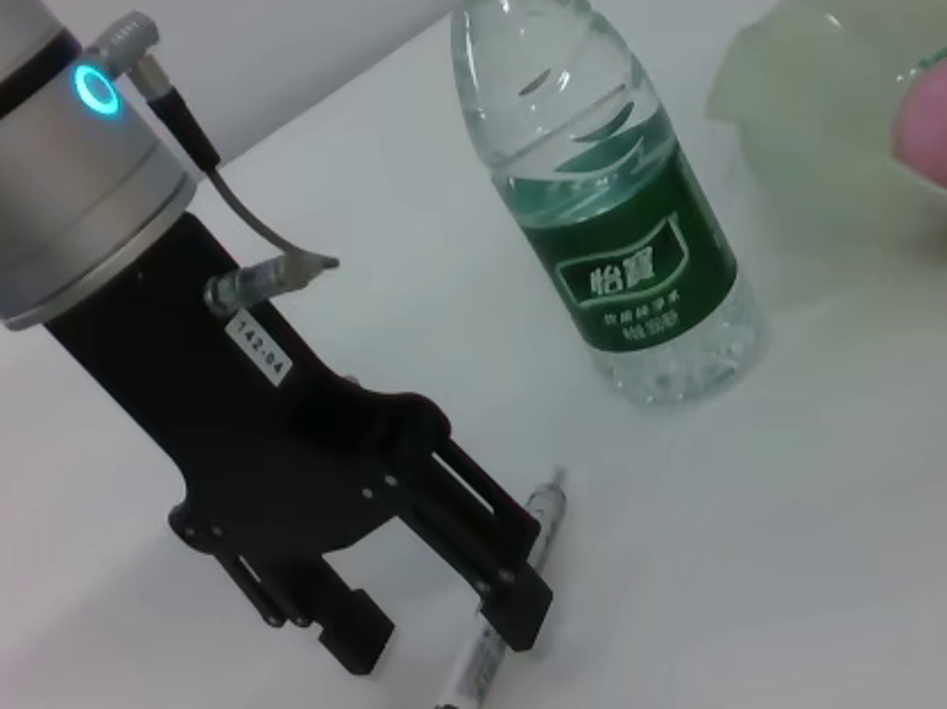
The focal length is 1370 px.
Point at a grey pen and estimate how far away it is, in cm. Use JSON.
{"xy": [472, 678], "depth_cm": 39.2}
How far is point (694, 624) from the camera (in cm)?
38.2
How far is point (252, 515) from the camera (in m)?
0.360
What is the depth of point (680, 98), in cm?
66.0
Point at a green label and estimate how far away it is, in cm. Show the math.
Pixel: (612, 225)
Edge pixels: (565, 300), (715, 225)
Apparent size = sqrt((715 - 565)^2 + (300 - 225)^2) = 168 px
Physical size ≈ 5.4 cm
Distance = focal length * physical size / apparent size = 1370 * 5.4 / 168 = 44.0 cm
